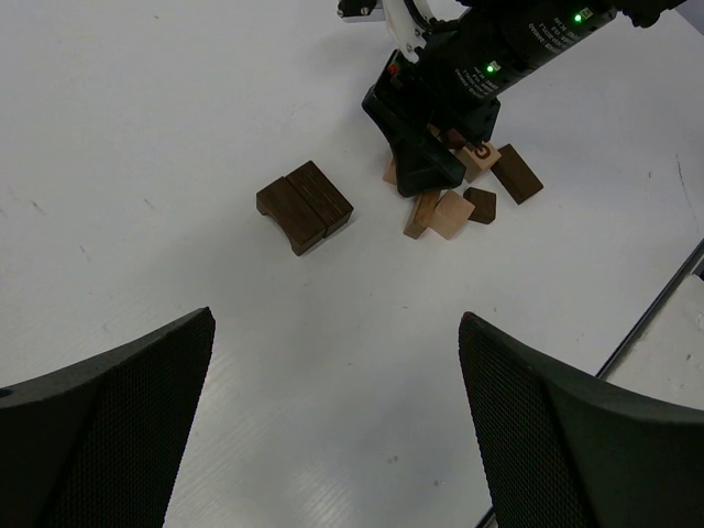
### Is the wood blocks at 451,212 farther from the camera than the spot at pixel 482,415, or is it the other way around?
wood blocks at 451,212

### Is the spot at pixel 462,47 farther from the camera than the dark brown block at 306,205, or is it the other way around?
dark brown block at 306,205

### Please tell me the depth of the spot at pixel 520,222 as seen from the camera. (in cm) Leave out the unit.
44.2

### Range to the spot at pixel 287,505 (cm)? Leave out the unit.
32.3

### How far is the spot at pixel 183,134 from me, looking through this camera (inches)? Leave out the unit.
15.7

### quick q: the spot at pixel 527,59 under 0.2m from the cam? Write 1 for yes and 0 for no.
0

